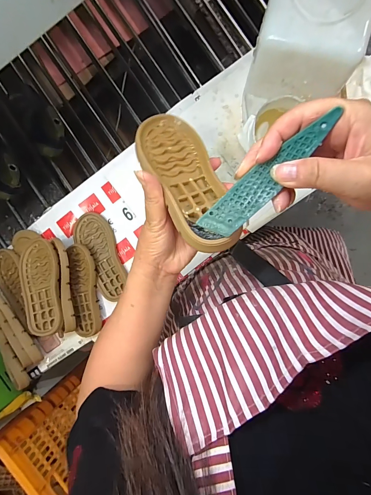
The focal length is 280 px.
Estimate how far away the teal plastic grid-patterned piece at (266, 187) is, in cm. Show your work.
Opposite edges: (200, 236), (343, 108)
True size: about 14.6 cm
Apparent size = sqrt((343 - 200)^2 + (236 - 108)^2) = 192 px
Depth = focal length * true size / apparent size = 280 * 14.6 / 192 = 21.3 cm
